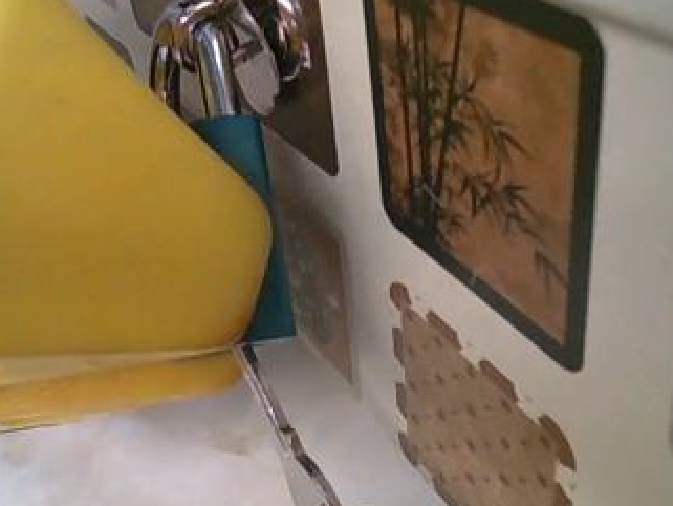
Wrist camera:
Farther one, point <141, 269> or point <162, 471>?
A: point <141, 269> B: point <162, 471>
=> B
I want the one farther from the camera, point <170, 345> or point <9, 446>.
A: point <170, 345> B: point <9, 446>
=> B
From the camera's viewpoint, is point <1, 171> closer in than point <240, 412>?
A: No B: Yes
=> B
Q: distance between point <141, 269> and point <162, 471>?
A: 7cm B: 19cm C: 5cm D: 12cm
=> D
